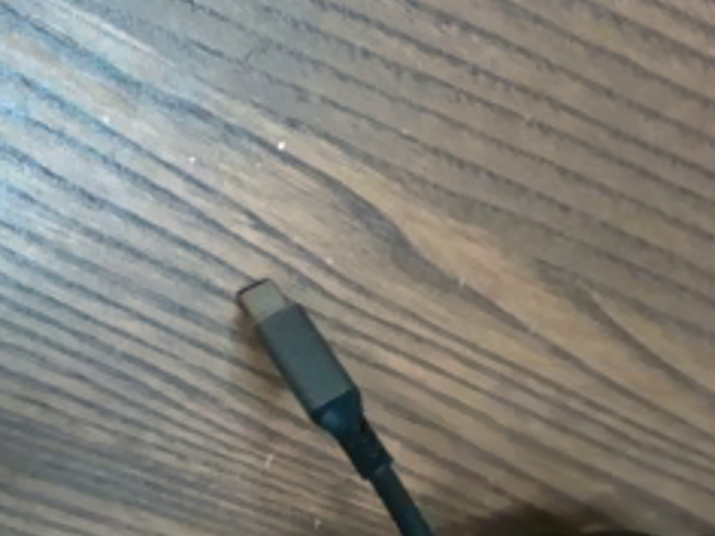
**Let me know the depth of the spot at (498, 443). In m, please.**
Maybe 0.239 m.

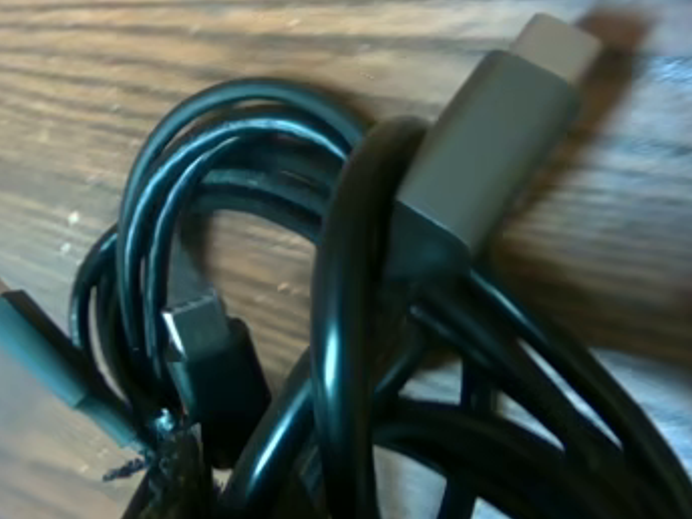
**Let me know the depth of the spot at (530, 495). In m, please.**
Maybe 0.085 m.

